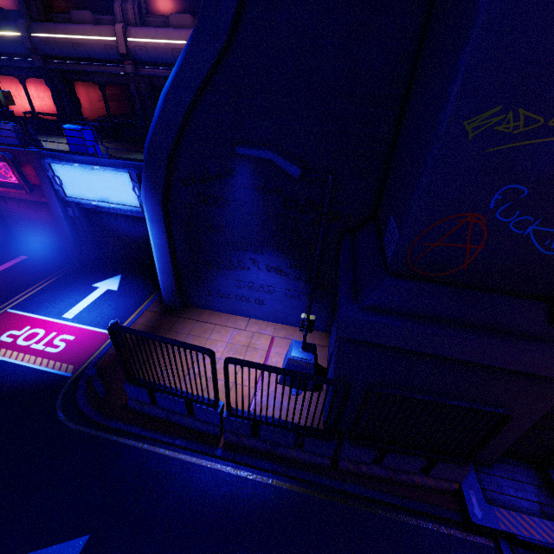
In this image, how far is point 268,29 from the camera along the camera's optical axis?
5742mm

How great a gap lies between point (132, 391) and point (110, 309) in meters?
4.92

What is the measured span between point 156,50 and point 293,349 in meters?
14.0

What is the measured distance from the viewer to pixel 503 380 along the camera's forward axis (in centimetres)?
505

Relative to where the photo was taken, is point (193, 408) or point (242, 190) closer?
point (193, 408)

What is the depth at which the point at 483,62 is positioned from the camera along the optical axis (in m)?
3.19

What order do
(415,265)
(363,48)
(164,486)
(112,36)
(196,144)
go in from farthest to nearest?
(112,36) > (196,144) > (164,486) > (363,48) > (415,265)

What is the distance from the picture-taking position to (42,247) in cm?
1395

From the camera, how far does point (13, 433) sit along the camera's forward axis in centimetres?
669

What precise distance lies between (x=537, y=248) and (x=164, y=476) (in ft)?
27.1

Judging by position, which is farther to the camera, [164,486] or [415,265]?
[164,486]

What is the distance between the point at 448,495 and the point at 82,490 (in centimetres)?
784

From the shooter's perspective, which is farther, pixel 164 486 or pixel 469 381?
pixel 164 486

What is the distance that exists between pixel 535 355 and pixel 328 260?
5.01 meters

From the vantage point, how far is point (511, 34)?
3.03 metres

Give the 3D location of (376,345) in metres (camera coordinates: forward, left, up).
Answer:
(5.25, -1.88, -1.30)

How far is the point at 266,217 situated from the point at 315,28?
4.23 m

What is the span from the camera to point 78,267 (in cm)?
1269

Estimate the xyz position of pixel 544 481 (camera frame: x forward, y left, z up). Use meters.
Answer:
(6.34, -6.14, -4.69)

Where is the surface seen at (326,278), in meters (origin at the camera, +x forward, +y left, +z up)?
(8.66, -1.56, -0.04)

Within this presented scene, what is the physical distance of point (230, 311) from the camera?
10.3 meters

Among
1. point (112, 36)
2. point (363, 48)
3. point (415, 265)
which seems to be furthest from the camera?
point (112, 36)

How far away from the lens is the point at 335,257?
8211 millimetres
